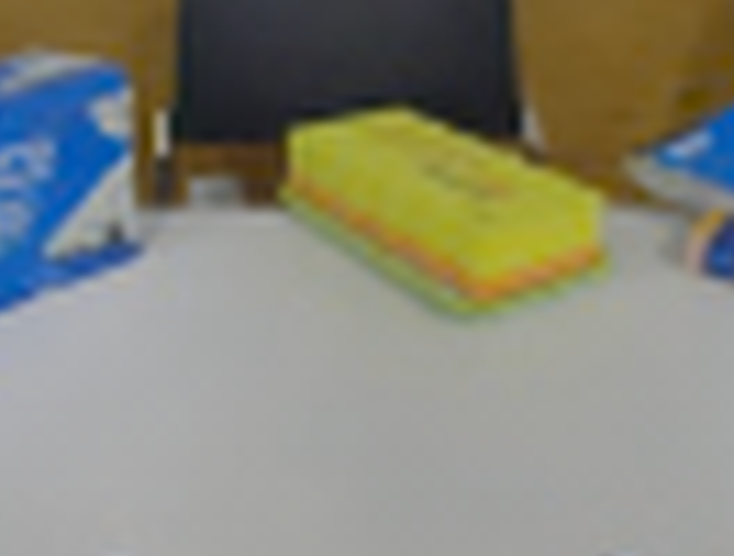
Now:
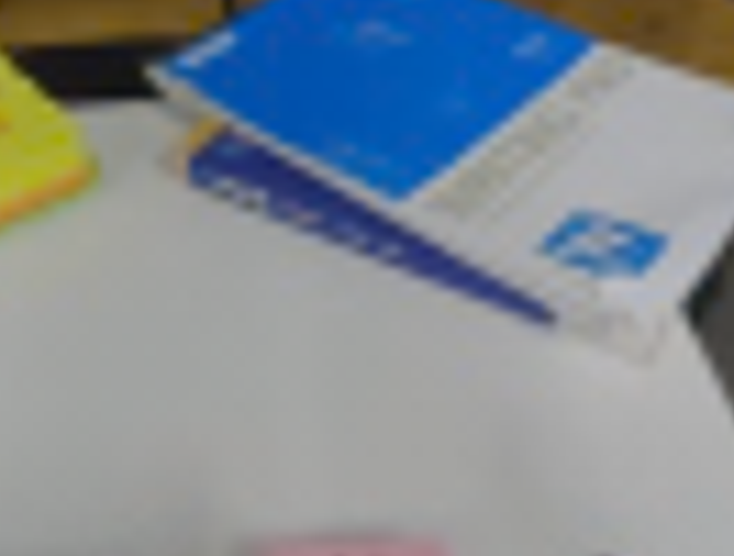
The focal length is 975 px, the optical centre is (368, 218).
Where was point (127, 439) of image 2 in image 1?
out of view
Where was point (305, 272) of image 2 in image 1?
out of view
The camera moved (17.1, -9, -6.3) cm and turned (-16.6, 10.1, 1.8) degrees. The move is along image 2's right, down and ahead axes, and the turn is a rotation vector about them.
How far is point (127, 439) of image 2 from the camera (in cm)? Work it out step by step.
In image 1: out of view, so can't triangulate
Depth: about 38.3 cm
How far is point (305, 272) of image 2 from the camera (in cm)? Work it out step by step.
In image 1: out of view, so can't triangulate
Depth: about 46.7 cm
